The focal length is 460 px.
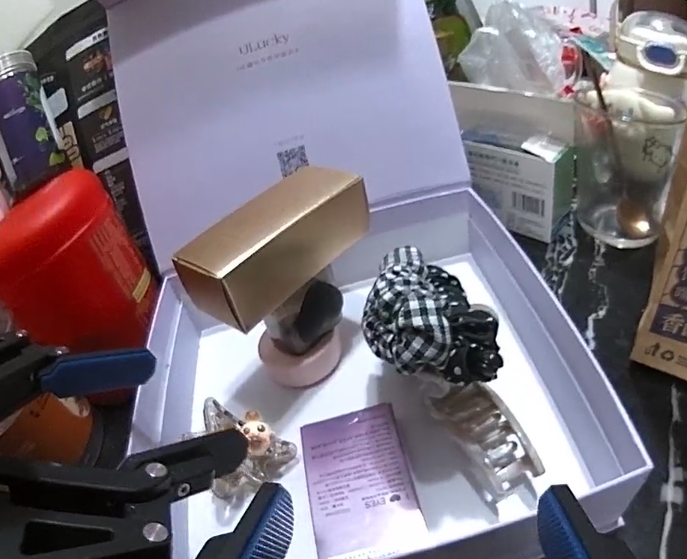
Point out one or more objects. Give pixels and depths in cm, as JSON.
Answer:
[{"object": "purple card", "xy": [362, 479], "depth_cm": 20.0}]

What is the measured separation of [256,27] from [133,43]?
94mm

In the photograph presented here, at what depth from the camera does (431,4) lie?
470mm

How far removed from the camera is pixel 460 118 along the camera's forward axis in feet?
1.14

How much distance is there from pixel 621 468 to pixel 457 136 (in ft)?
0.76

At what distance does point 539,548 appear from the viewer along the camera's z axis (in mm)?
153

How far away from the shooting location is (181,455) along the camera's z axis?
14.2cm

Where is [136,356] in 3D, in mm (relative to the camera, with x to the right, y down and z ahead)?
(-99, 32, 202)

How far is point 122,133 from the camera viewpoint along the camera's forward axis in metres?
0.32

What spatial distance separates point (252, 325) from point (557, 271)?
21.5 centimetres

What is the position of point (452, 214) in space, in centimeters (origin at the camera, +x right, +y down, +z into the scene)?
(7.4, -4.7, 31.3)

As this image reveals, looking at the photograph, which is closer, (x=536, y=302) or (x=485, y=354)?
(x=485, y=354)

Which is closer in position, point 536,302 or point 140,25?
point 536,302

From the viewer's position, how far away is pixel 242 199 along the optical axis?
30.5 cm

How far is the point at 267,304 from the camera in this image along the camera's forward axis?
8.78 inches

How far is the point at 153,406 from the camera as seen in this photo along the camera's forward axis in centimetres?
23.8

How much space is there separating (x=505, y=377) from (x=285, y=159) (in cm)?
19.5

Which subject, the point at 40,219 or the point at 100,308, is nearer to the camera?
the point at 40,219
